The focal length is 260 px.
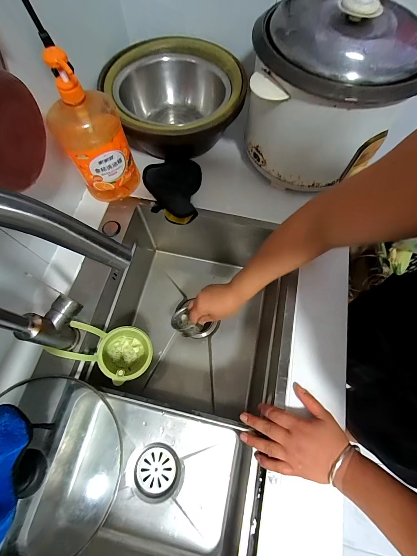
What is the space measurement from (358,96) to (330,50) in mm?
82

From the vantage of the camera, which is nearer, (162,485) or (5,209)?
(5,209)

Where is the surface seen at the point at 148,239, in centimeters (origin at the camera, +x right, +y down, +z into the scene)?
(-17.2, -11.0, 73.1)

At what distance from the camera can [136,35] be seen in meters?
0.792

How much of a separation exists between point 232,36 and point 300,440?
1.016 m

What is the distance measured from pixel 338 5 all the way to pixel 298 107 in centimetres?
16.0

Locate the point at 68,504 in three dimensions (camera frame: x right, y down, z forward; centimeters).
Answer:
(-24.1, 39.1, 44.3)

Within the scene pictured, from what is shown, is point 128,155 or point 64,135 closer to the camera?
point 64,135

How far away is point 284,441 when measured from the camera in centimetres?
39.1

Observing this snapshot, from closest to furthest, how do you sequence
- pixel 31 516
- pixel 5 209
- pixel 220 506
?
1. pixel 5 209
2. pixel 31 516
3. pixel 220 506

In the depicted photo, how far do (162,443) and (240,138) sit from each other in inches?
27.45

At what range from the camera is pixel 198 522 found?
1.482ft

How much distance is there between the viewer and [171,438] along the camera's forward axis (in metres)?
0.497

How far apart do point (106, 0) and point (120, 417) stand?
1033 mm

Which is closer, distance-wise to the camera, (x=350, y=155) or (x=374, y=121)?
(x=374, y=121)

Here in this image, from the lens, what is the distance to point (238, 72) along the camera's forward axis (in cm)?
55.2

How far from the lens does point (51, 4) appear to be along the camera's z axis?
716mm

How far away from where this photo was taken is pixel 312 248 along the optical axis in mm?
404

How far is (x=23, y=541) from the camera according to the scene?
0.385 metres

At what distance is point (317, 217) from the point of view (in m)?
0.355

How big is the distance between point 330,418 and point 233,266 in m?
0.442

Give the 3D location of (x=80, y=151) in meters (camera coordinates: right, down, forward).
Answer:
(-0.233, -0.230, 0.467)

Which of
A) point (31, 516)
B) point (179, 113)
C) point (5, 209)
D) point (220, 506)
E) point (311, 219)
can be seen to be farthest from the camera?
point (179, 113)
